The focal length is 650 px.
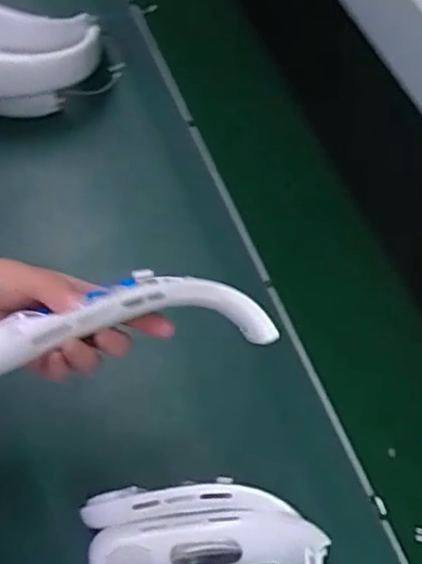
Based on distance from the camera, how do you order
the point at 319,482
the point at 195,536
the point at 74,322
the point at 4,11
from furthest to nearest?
the point at 4,11 > the point at 319,482 > the point at 195,536 > the point at 74,322

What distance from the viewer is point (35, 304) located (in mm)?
409

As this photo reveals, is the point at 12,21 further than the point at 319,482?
Yes

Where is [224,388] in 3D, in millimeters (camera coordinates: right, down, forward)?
(13, 104, 640)

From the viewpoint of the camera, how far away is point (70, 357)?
0.401 m

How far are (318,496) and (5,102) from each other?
578mm

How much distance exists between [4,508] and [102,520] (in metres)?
0.131

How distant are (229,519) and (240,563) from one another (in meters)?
0.037

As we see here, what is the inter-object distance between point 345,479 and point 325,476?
0.019m

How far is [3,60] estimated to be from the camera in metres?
0.729

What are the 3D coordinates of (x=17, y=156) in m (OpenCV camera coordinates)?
(-0.240, -0.156, 0.812)

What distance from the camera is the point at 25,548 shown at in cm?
61.2

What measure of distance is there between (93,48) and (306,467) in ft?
1.850

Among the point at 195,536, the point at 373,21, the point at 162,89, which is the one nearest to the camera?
the point at 373,21

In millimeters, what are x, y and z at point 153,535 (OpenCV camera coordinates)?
(-49, 213, 551)

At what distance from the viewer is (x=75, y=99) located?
0.812 metres

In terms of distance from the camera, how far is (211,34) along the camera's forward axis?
107.5cm

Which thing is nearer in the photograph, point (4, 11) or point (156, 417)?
point (156, 417)

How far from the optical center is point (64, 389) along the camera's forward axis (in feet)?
2.181

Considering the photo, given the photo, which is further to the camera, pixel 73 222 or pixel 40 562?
pixel 73 222

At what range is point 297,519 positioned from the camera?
537 mm

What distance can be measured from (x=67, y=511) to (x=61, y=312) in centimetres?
31.5

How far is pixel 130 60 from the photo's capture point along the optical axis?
0.858 metres
